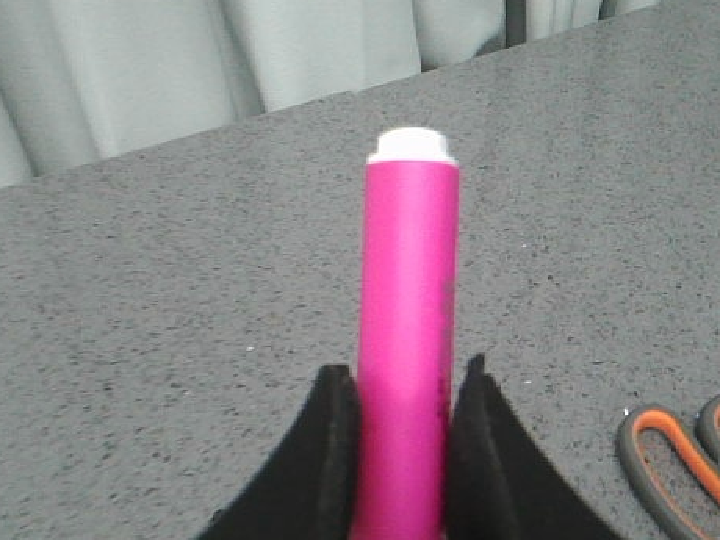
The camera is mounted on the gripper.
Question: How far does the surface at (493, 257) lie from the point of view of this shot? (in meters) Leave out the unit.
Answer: 0.429

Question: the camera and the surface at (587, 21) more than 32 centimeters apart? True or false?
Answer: True.

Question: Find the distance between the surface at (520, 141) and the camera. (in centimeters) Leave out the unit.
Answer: 51.2

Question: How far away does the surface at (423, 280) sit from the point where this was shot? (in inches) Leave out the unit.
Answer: 4.1

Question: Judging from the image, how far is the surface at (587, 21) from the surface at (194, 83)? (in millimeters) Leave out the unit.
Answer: 363

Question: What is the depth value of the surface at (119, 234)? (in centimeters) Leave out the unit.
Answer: 44.9

